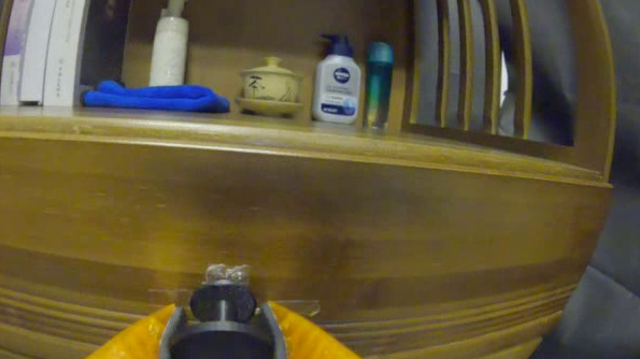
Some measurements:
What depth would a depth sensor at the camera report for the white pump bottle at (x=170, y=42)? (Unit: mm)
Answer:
That's 367 mm.
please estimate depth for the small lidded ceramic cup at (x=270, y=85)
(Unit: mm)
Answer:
Estimated at 391 mm.
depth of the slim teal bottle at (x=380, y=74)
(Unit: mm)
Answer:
About 479 mm.
